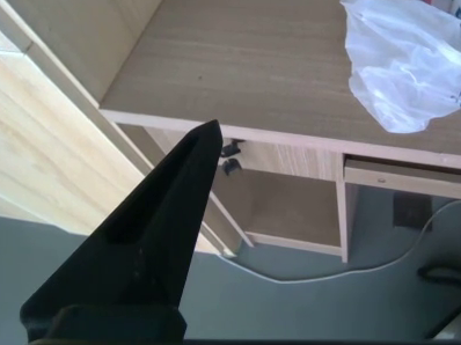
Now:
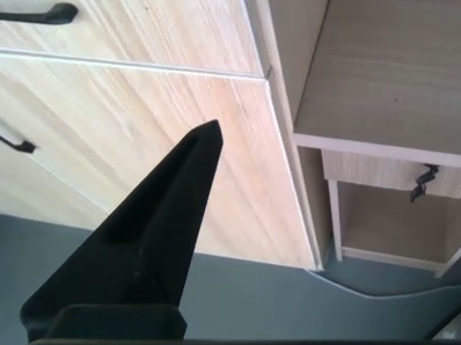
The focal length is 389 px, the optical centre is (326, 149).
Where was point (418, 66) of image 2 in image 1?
[232, 47]
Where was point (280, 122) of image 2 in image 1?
[75, 97]
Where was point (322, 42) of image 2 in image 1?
[151, 26]
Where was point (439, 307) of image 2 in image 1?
[343, 291]
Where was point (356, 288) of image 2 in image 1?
[265, 273]
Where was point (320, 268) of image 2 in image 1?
[229, 253]
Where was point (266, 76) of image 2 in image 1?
[24, 51]
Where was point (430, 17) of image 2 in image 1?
[259, 2]
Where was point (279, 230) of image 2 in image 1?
hidden
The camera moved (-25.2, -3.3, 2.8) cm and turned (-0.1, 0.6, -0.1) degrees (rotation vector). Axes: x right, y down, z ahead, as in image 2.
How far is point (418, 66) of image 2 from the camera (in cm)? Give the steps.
Same point in image 1: (232, 47)
Lens distortion: small
Corrected for the turn = (232, 47) rotated by (0.1, -0.6, 0.1) degrees = (228, 46)
Parallax in x = 228 − 418 = -190 px
Pixels from centre = 228 − 326 = -98 px
Depth = (focal length × move right − pixels from centre × move ahead) / parallax = (389 × (-25.2) − (-98) × 2.8) / (-190) = (-9802.8 − (-274.4)) / (-190) = -9528.4 / (-190) = 50.1 cm
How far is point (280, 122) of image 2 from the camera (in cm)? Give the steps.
Same point in image 1: (75, 97)
Lens distortion: small
Corrected for the turn = (75, 97) rotated by (0.1, -0.6, 0.1) degrees = (69, 96)
Parallax in x = 69 − 280 = -211 px
Pixels from centre = 69 − 326 = -257 px
Depth = (focal length × move right − pixels from centre × move ahead) / parallax = (389 × (-25.2) − (-257) × 2.8) / (-211) = (-9802.8 − (-719.6)) / (-211) = -9083.2 / (-211) = 43.0 cm
